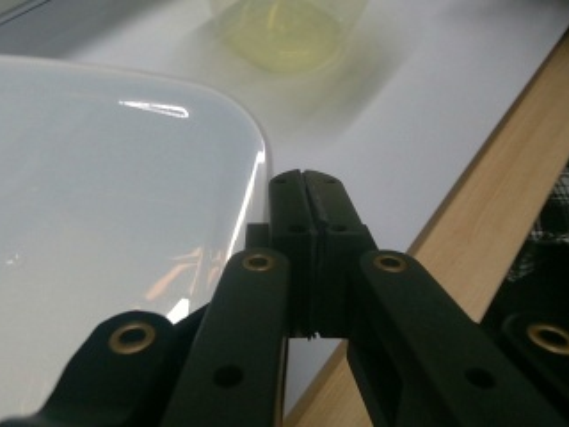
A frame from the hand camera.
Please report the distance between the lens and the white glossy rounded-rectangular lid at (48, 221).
~16.1 cm.

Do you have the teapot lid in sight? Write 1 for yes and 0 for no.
0

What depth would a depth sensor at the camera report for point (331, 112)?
~20.6 cm.

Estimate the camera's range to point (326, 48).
~22.9 cm.

